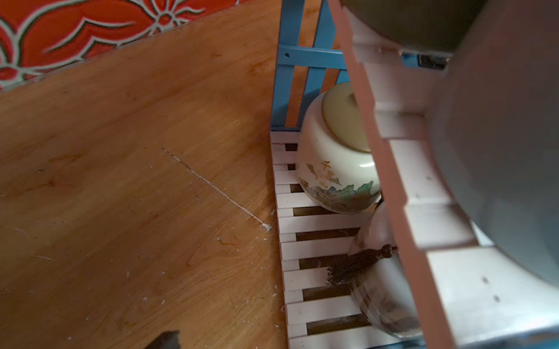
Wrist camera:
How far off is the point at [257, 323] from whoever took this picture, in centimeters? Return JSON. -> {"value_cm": 29.8}
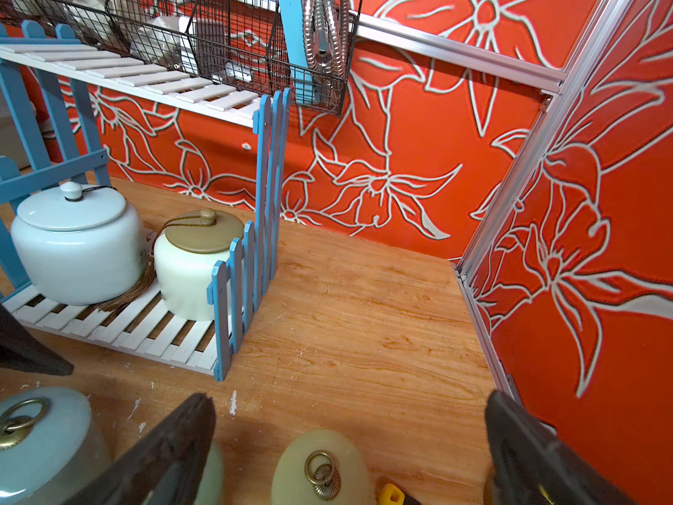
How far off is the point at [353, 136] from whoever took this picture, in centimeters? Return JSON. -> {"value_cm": 59.1}
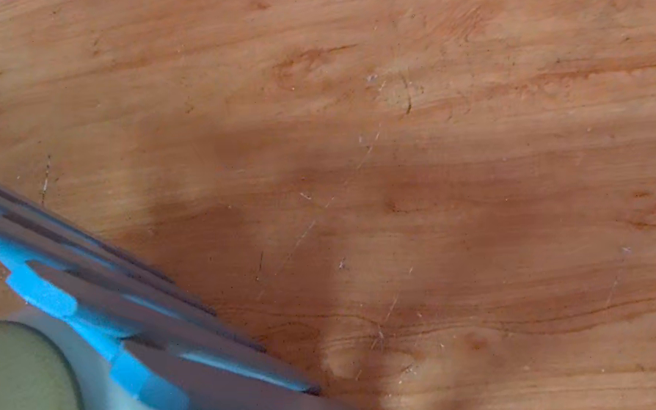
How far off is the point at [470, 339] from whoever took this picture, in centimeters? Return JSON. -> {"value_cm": 23.8}
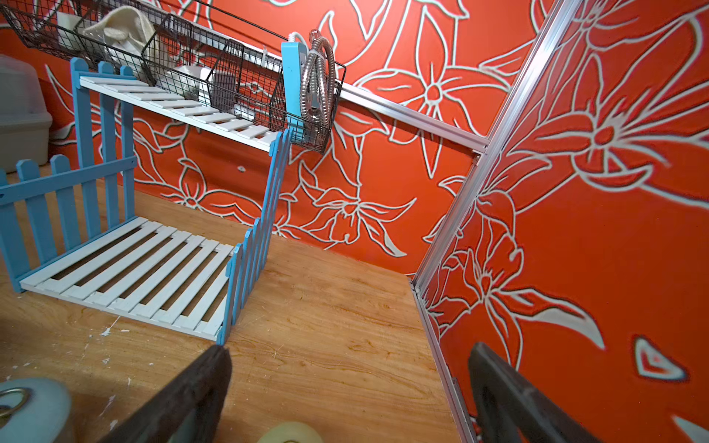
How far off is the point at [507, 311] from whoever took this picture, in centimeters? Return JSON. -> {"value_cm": 44.8}
